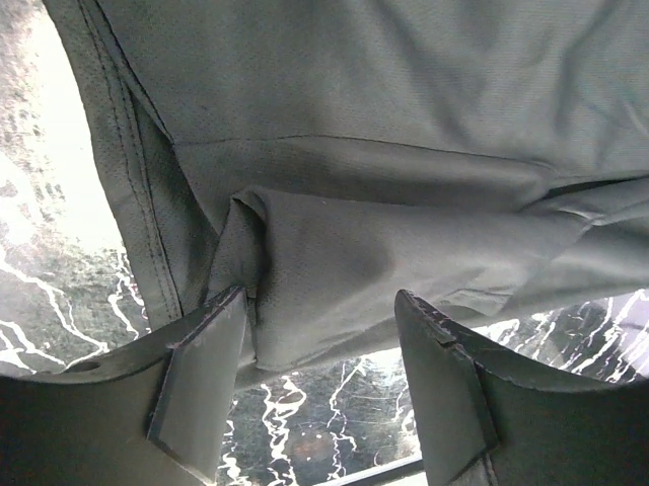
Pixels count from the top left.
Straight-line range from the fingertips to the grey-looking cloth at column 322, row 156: 2 in.
